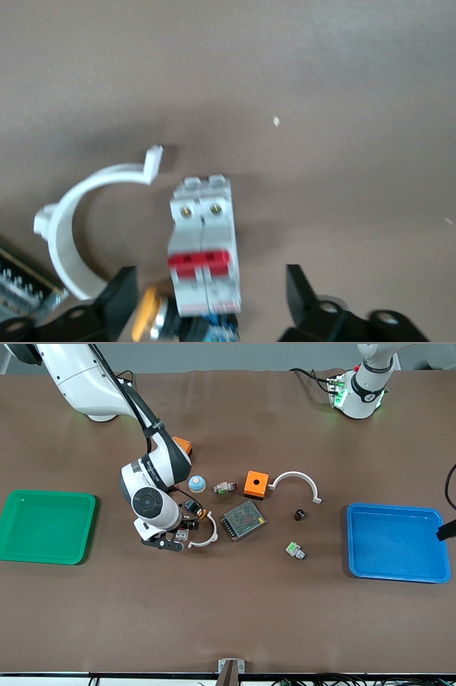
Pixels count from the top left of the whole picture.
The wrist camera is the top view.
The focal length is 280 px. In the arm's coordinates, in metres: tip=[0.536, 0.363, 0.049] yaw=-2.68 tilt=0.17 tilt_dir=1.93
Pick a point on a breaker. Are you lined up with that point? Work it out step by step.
Breaker: at (203, 245)
Where the gripper would land: (211, 272)
Error right in the picture ≈ -0.003 m
Error up in the picture ≈ 0.025 m
Picture right, in the arm's axes = (cos(yaw), sin(yaw)) = (cos(-2.68), sin(-2.68)) = (-0.895, -0.445)
Picture up, in the arm's axes = (-sin(yaw), cos(yaw)) = (0.445, -0.895)
Move = error right × picture right + error up × picture up = -0.003 × (-0.895, -0.445) + 0.025 × (0.445, -0.895) = (0.014, -0.021) m
Target = tip + move = (0.536, 0.363) + (0.014, -0.021) = (0.550, 0.342) m
Length of the move = √(0.014² + (-0.021)²) = 0.025 m
Lined up (within 0.02 m)? 0.025 ≥ 0.02, so no
